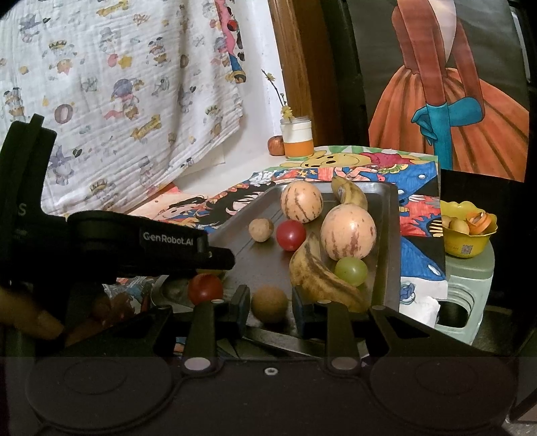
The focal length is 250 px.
Input: Bucketing x into two bins where bin 0 is the left half, which does the part of the yellow bowl at <461, 246> fall in, column 1 or column 0?
Output: Column 1.
Input: Suppose a sound pulse were emitted from the camera. Which would it hit sooner, the green fruit at <351, 270> or the brown round fruit at <261, 227>?
Output: The green fruit.
Input: Sorting the image centre and the green fruit at <351, 270> by x ascending, which comes first, the centre or the object?
Output: The centre.
Input: If the arm is centered on the green fruit at <351, 270> and needs to be centered on the brown round fruit at <261, 227>, does it move right or left in the camera view?
Output: Left.
